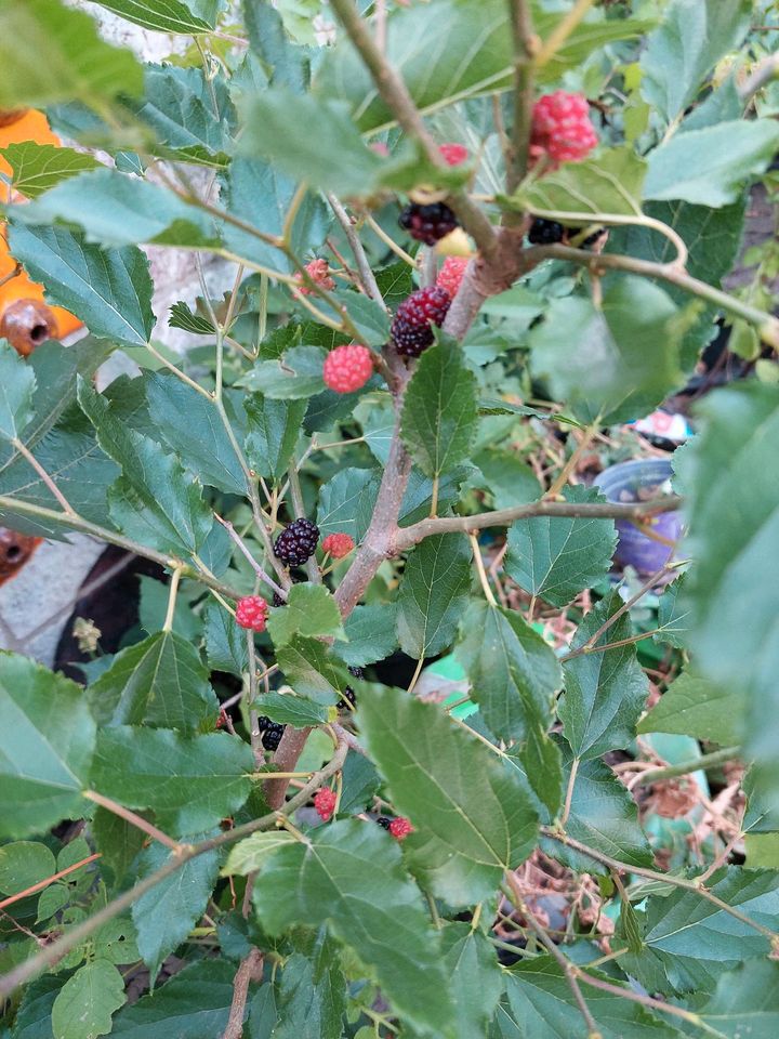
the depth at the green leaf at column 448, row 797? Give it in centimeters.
34 centimeters.
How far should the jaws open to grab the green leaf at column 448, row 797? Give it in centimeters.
4 centimeters.
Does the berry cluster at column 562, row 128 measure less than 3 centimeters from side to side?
Yep.
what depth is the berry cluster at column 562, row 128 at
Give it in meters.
0.26 meters.
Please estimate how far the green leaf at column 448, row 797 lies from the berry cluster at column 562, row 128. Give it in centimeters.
22 centimeters.
